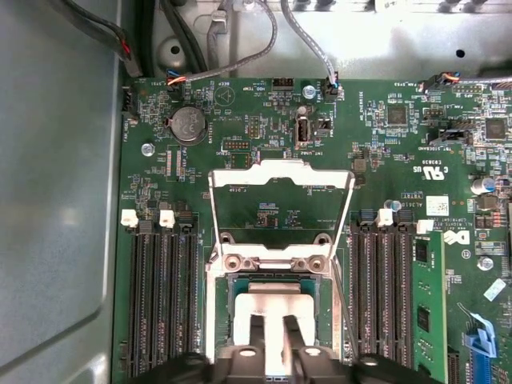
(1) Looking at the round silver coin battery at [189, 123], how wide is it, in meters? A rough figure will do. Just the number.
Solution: 0.02
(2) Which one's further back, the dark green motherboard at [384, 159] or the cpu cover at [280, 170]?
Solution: dark green motherboard
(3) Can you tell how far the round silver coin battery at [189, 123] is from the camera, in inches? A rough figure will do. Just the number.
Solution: 7
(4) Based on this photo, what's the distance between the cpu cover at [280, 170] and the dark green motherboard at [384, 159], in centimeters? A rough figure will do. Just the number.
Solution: 9
